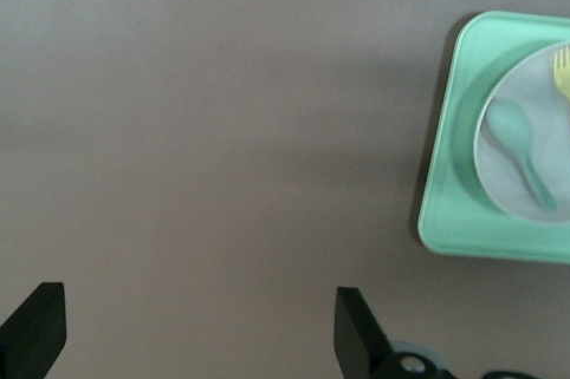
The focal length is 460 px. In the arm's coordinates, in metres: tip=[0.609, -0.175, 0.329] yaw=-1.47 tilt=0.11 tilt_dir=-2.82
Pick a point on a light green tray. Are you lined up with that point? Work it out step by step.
Light green tray: pixel (458, 222)
Where the gripper would land: (212, 136)
Gap right in the image ≈ 0.275 m
Gap up in the image ≈ -0.104 m
Image right, in the arm's axes = (cos(yaw), sin(yaw)) = (cos(-1.47), sin(-1.47)) = (0.101, -0.995)
Image up, in the arm's axes = (-sin(yaw), cos(yaw)) = (0.995, 0.101)
Move = gap right · image right + gap up · image up = 0.275 · (0.101, -0.995) + (-0.104) · (0.995, 0.101) = (-0.076, -0.284) m
Target = tip + move = (0.609, -0.175) + (-0.076, -0.284) = (0.533, -0.459) m
Length of the move = √((-0.076)² + (-0.284)²) = 0.294 m
Lined up (within 0.02 m)? 0.294 ≥ 0.02, so no
